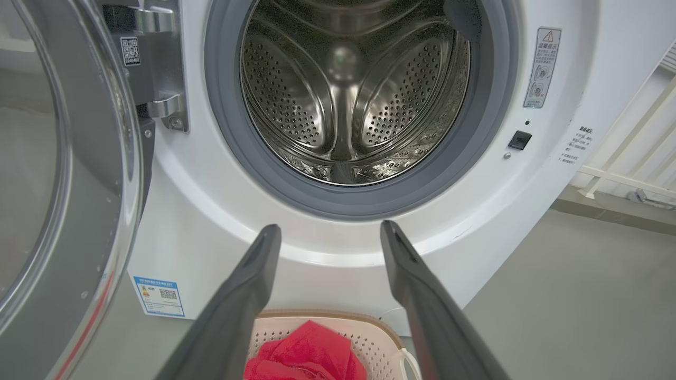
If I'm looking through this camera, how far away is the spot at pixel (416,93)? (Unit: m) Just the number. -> 0.505
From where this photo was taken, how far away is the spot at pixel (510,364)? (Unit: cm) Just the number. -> 50.2
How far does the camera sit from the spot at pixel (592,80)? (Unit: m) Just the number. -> 0.237
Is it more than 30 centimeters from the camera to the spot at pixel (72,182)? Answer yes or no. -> no
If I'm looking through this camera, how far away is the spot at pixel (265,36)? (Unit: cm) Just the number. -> 43.4
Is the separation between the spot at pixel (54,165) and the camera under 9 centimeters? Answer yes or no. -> no
